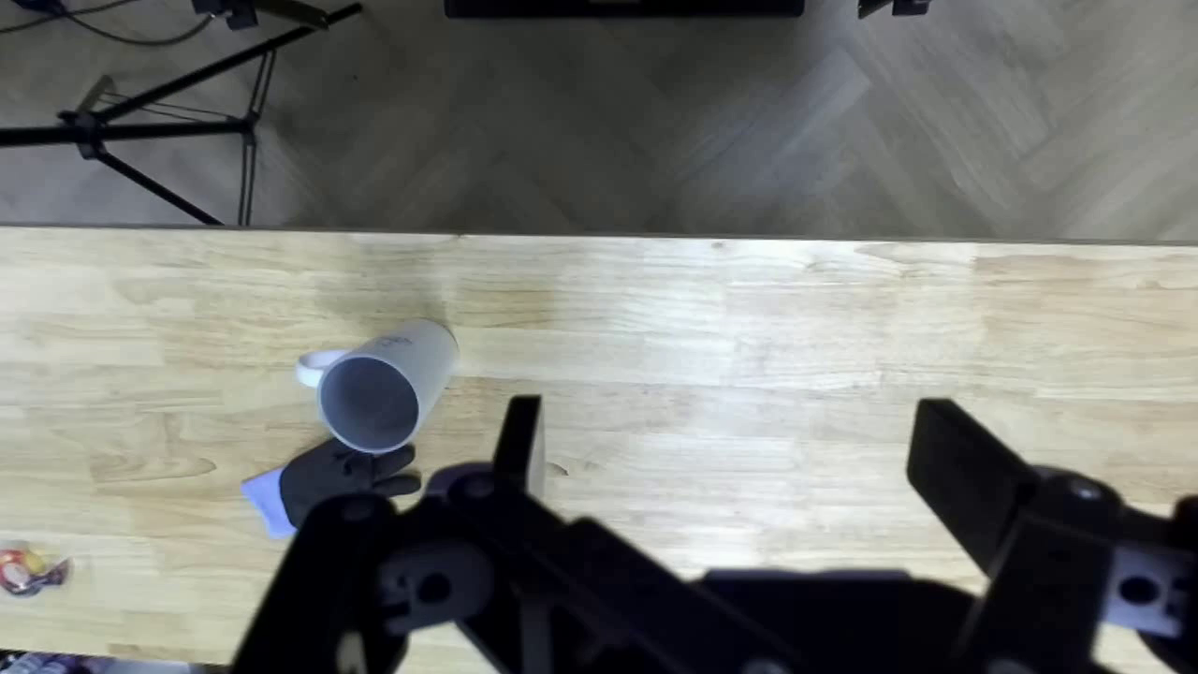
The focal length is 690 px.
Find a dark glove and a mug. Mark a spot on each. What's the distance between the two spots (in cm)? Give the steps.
Dark glove: pixel (330, 471), depth: about 68.6 cm
Mug: pixel (380, 382), depth: about 62.9 cm
Gap across the image: about 11.5 cm
Depth gap = 68.6 - 62.9 = 5.7 cm
Straight-line distance = sqrt(gap across the image^2 + depth gap^2) = sqrt(11.5^2 + 5.7^2) = 12.8 cm
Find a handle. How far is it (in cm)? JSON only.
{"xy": [314, 361], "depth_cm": 57.0}
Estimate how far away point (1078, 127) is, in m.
1.168
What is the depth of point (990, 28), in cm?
113.5
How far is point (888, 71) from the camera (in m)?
1.169
